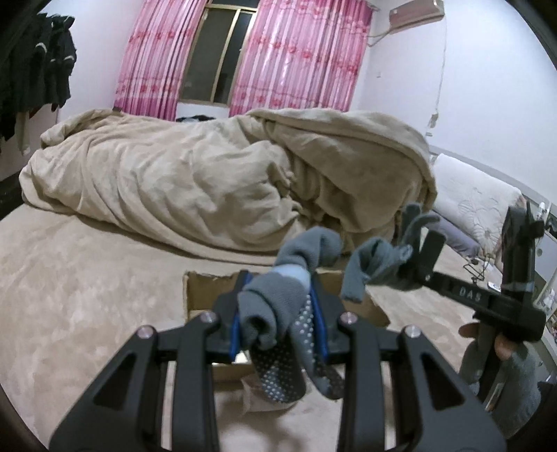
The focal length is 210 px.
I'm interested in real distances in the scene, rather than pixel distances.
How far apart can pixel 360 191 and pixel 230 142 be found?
355mm

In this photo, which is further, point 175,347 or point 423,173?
point 423,173

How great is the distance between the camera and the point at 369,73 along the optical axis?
7.529 feet

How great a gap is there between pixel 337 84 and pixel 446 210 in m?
2.286

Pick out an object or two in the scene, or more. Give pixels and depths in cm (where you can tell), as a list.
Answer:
- tan bed (87, 296)
- cardboard box (195, 296): 25.4 cm
- big beige blanket (209, 174): 36.4 cm
- gray sock (279, 313): 8.8 cm
- gray glove (375, 268): 19.8 cm

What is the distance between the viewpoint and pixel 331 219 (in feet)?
1.598

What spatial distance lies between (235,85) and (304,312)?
286.1 cm

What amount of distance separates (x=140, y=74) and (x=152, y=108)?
1.740 ft

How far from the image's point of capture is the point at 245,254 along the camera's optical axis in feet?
1.345

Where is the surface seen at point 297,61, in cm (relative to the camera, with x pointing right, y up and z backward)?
(24.9, 209.6, -214.4)

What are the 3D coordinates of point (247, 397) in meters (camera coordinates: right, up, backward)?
(-0.028, -0.157, -0.147)

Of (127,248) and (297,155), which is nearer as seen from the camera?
(127,248)

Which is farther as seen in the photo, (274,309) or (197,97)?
(197,97)

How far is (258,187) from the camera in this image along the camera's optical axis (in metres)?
0.370

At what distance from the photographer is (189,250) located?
1.216 ft

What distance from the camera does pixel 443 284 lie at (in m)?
0.139

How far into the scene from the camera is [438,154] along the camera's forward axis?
1.385 meters

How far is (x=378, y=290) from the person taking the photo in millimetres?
420
